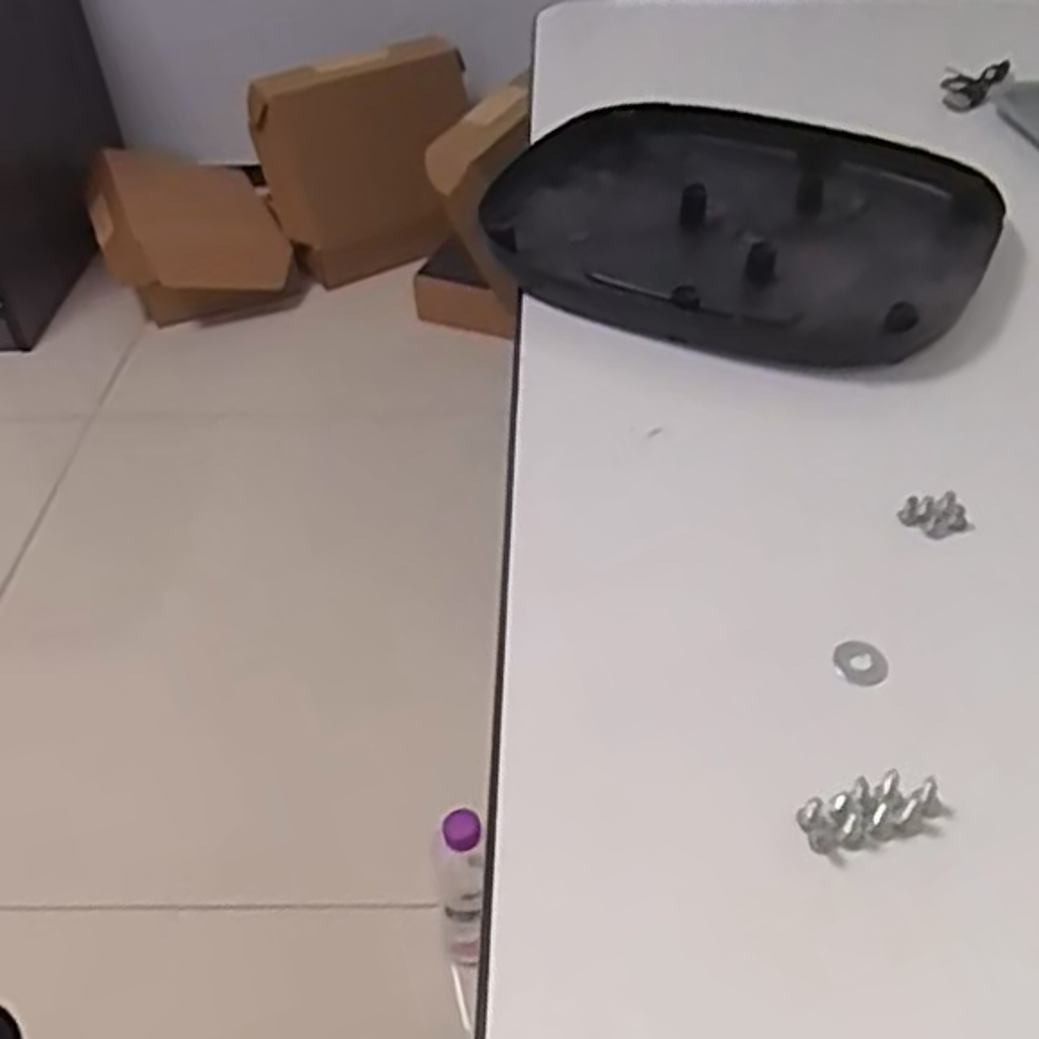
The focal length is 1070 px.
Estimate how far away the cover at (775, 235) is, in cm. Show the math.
Opposite edges: (486, 190), (980, 284)
Real span ≈ 23.5 cm
Span in the image = √((980 - 486)² + (284 - 190)²) = 503 px
Distance from the camera = focal length · real span / span in the image = 1070 · 23.5 / 503 = 50.0 cm
